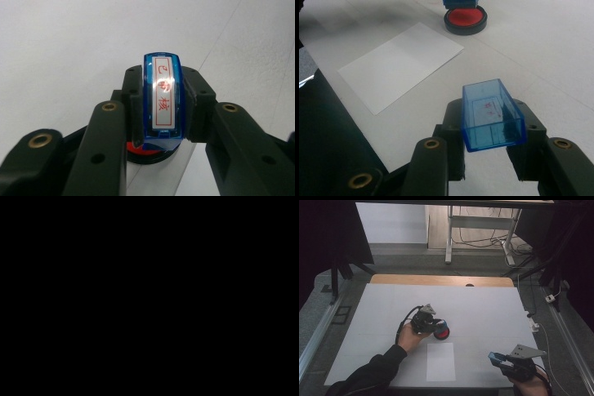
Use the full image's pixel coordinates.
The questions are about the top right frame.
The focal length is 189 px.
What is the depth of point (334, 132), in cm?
21.2
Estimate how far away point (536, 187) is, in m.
0.17
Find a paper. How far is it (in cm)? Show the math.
Pixel: (400, 65)
Opposite edges: (356, 93), (437, 32)
Span in the image = sqrt((437 - 356)^2 + (93 - 32)^2) = 101 px
Physical span ≈ 14.8 cm
Distance = focal length * physical span / span in the image = 189 * 14.8 / 101 = 27.7 cm
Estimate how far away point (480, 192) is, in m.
0.17
